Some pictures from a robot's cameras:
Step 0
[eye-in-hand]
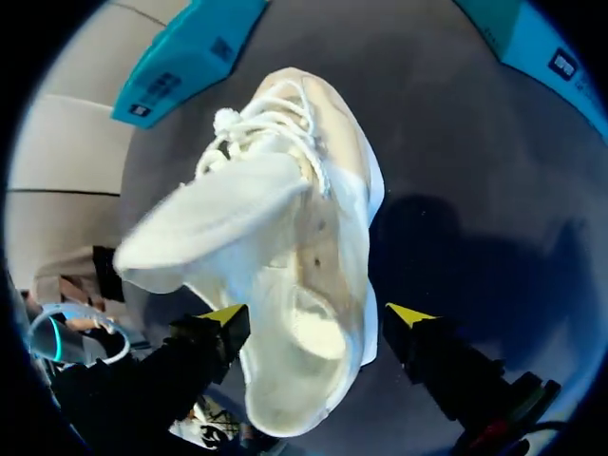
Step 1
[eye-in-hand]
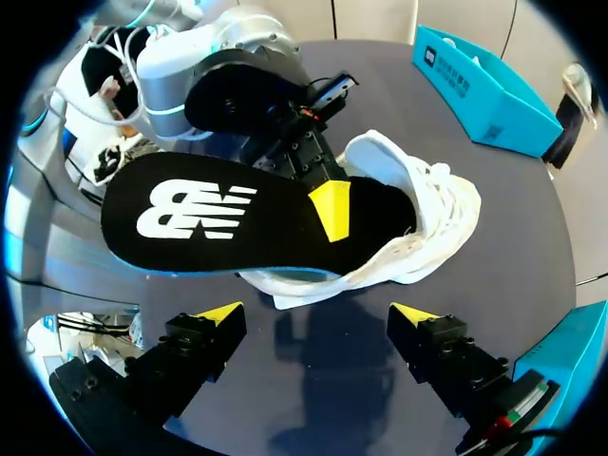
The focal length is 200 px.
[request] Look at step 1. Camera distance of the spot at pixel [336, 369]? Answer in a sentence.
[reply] Seen from the camera, the spot at pixel [336, 369] lies at a depth of 19.4 cm.
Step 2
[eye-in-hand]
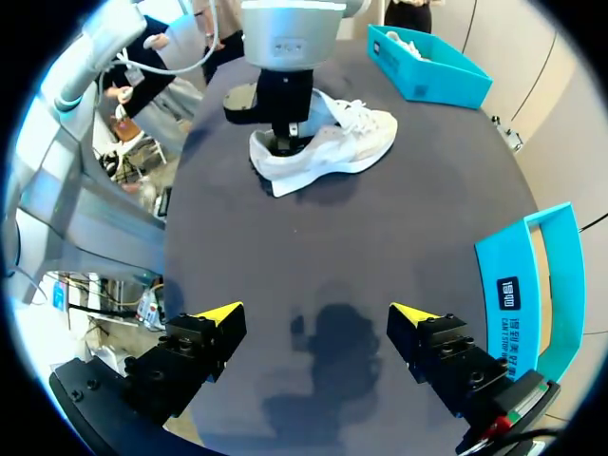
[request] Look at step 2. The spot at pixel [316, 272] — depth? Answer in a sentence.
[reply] The camera sees the spot at pixel [316, 272] at a depth of 31.6 cm.
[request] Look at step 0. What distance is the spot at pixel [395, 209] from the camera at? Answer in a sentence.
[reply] The spot at pixel [395, 209] has a depth from the camera of 16.0 cm.
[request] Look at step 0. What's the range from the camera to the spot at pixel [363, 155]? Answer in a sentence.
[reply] The distance from the camera to the spot at pixel [363, 155] is 12.6 cm.
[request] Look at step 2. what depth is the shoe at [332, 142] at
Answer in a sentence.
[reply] Seen from the camera, the shoe at [332, 142] lies at a depth of 29.2 cm.
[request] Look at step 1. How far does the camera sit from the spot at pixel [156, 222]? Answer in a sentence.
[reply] The spot at pixel [156, 222] has a depth from the camera of 6.1 cm.
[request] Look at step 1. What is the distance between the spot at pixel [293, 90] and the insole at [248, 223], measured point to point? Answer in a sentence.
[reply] Taking depth into account, the spot at pixel [293, 90] and the insole at [248, 223] are 10.7 cm apart.
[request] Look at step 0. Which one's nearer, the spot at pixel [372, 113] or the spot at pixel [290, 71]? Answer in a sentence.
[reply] Of the spot at pixel [372, 113] and the spot at pixel [290, 71], the camera is closer to the spot at pixel [290, 71].
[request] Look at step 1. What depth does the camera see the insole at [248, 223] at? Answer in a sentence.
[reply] Seen from the camera, the insole at [248, 223] lies at a depth of 9.0 cm.
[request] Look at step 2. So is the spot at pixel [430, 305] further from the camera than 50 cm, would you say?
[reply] nope
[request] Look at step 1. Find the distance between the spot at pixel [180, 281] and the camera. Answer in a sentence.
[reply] Looking through the camera, the spot at pixel [180, 281] is about 24.6 cm away.
